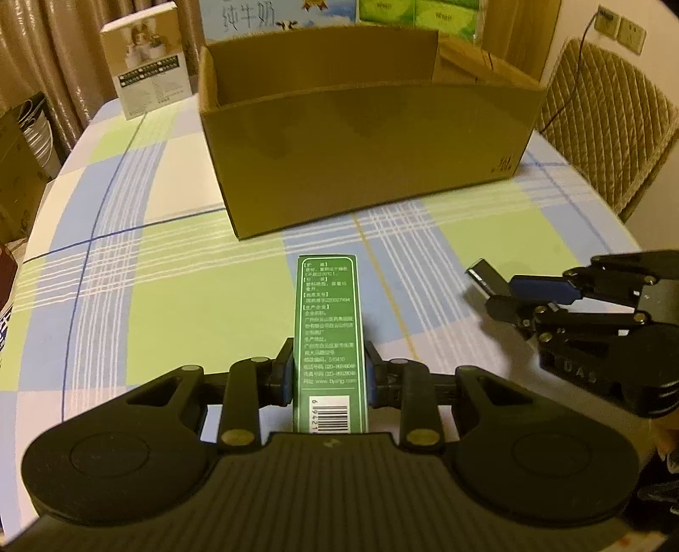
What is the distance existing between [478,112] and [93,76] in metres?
1.592

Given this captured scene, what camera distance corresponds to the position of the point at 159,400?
7.7 cm

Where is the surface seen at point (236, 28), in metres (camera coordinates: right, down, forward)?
(-0.168, -0.425, 0.417)

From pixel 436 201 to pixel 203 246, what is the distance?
0.235 m

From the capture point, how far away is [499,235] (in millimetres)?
288

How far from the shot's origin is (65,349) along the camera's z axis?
0.205 metres

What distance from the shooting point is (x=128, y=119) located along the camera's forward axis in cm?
43.5

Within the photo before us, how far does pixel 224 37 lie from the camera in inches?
16.88

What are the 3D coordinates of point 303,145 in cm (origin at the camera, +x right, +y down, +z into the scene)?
(-2.1, -9.2, 21.8)

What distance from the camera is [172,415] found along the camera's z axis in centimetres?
6.4

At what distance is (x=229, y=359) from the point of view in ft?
0.701

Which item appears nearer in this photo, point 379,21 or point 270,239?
point 270,239

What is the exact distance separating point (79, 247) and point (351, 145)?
1.017ft

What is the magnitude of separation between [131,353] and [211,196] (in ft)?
0.591

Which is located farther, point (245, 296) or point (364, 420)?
point (245, 296)

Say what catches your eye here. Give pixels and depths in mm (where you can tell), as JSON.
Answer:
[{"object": "open cardboard box", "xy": [364, 157], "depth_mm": 246}, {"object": "cream wall socket", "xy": [628, 31]}, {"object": "green carton", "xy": [328, 327], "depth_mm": 132}, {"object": "checked tablecloth", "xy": [178, 305], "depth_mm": 238}, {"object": "quilted tan chair", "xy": [602, 127]}]

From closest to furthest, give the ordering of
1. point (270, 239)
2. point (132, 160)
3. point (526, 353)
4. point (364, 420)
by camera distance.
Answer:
point (364, 420) < point (526, 353) < point (270, 239) < point (132, 160)

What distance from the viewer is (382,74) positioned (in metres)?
0.390
